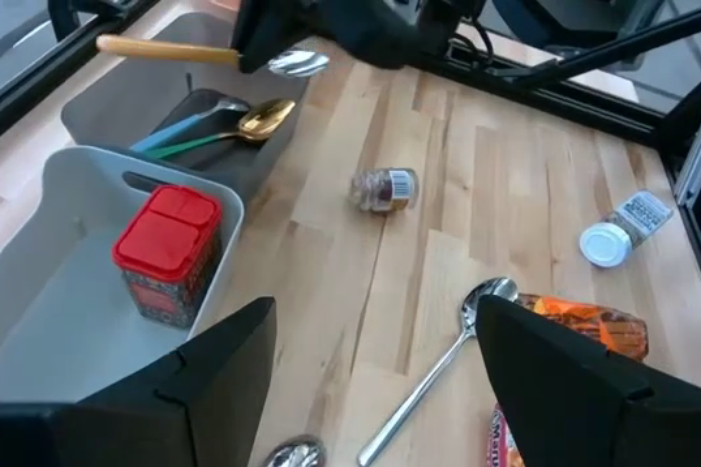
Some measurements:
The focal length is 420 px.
Does the part of the light grey bin near (44, 334) lie within pixel columns 0 to width / 2? -> yes
If the items were listed from top to bottom as they appear in the image, would the small jar near (613, 236) come before the gold spoon near (259, 123)? -> no
